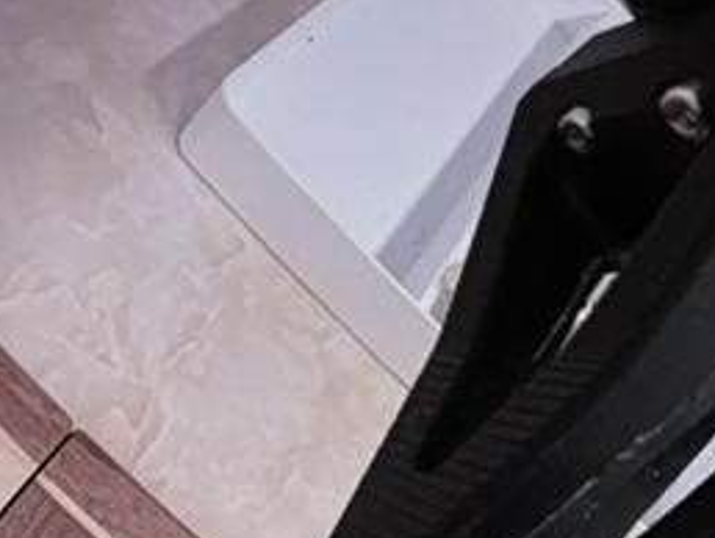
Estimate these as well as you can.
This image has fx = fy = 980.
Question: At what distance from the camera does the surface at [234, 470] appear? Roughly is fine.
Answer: Somewhere near 12 in.

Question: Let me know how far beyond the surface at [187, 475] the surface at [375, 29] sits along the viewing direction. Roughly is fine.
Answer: About 5 in.

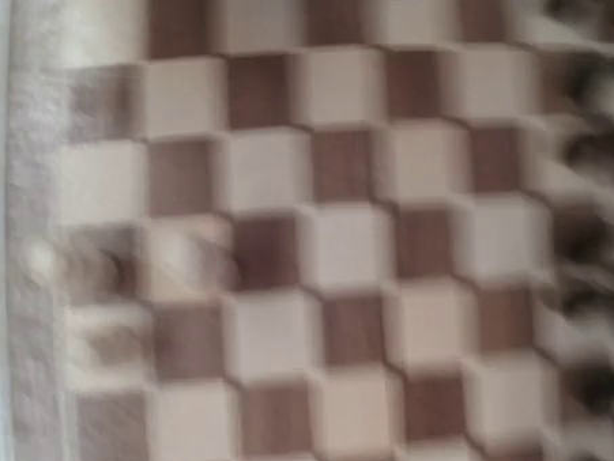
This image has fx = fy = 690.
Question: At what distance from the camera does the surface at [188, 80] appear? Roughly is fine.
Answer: Somewhere near 10 in.

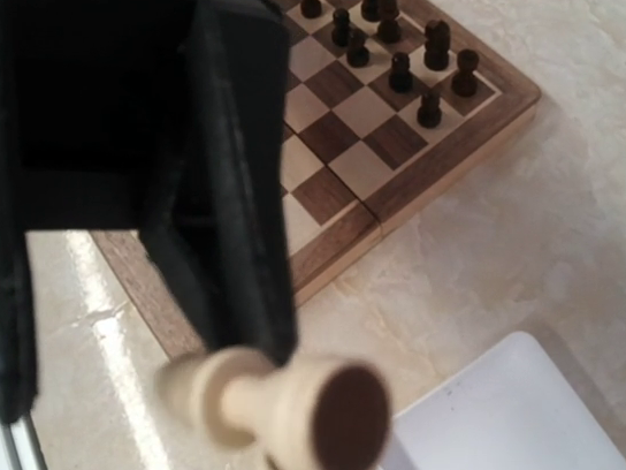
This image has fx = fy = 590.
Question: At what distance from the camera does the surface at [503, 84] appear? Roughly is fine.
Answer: Somewhere near 15 in.

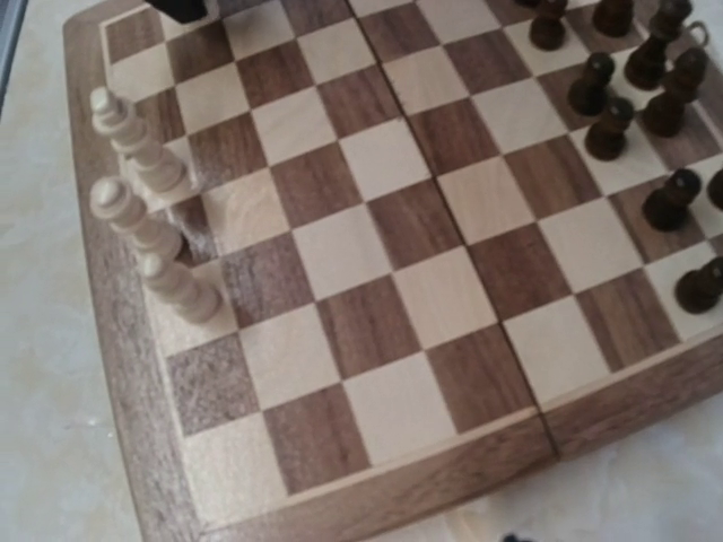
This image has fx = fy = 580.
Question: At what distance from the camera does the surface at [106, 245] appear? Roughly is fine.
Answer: Somewhere near 9 in.

